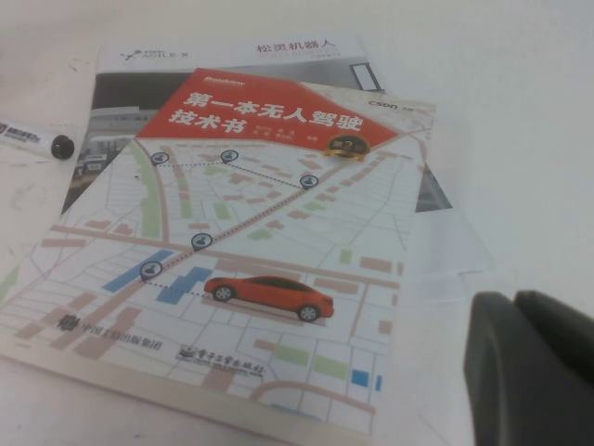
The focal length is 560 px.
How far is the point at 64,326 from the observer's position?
0.257 m

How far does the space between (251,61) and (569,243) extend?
0.931 feet

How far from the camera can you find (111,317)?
25.9 cm

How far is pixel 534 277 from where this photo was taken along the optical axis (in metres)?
0.289

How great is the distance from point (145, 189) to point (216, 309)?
102 millimetres

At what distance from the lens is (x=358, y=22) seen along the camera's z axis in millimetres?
527

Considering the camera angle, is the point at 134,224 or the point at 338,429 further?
the point at 134,224

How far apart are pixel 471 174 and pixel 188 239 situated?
0.594 feet

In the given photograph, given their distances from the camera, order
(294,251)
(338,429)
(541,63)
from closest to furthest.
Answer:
(338,429)
(294,251)
(541,63)

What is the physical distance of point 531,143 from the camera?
1.243ft

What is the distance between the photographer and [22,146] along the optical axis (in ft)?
1.219

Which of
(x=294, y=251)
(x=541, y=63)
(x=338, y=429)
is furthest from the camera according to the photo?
(x=541, y=63)

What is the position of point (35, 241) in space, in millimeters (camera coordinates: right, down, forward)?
(-139, 6, 309)

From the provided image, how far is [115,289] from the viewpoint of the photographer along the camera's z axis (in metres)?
0.271

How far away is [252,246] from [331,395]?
0.298ft

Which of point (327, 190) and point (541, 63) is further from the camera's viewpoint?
point (541, 63)

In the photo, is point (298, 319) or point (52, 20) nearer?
point (298, 319)

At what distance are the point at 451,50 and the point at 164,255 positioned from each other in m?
0.328

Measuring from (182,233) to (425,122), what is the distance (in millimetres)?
190

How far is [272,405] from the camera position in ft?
0.748

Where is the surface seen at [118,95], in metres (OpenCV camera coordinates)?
(-0.128, -0.101, 0.423)

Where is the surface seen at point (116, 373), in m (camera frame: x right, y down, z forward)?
(-0.073, 0.061, 0.239)

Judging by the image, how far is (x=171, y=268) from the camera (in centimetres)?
28.0
